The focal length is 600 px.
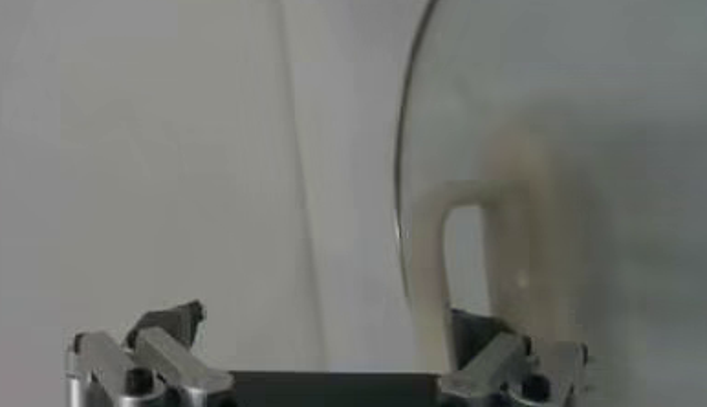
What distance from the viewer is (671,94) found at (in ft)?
0.613

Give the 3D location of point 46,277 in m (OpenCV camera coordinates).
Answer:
(-0.242, 0.059, 0.458)

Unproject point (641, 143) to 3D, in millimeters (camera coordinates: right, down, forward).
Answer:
(91, -19, 200)

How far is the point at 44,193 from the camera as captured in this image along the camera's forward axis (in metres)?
0.452

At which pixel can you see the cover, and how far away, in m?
(663, 140), 0.193 m

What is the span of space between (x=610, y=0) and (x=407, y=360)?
0.258 meters

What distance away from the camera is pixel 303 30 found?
1.497 feet

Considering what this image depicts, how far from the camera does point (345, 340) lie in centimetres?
48.9

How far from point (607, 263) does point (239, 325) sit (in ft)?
1.108

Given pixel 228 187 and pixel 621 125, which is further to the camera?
pixel 228 187

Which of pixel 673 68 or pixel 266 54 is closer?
pixel 673 68

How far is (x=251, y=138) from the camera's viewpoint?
0.505 metres

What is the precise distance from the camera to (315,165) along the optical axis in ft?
1.584

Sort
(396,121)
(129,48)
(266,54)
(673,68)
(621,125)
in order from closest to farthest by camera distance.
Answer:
1. (673,68)
2. (621,125)
3. (396,121)
4. (129,48)
5. (266,54)

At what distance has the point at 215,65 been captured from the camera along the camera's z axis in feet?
1.607

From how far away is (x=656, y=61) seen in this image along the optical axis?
0.189 meters

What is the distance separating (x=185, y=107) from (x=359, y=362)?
245 millimetres

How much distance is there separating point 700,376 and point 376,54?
0.754 ft
